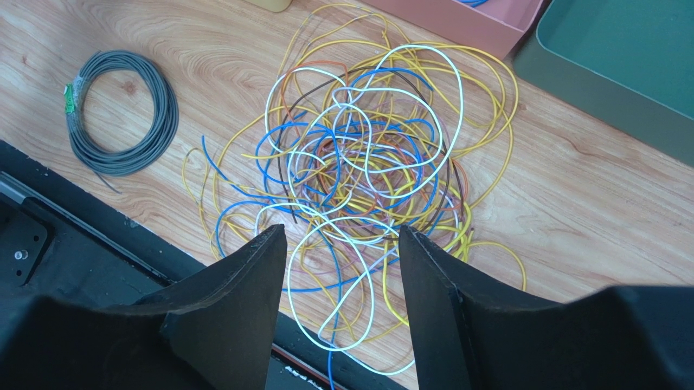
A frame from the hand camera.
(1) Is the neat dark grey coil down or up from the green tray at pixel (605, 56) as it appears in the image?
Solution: down
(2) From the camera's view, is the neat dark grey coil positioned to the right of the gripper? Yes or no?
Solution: no
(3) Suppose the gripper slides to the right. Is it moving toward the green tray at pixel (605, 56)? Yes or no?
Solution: yes
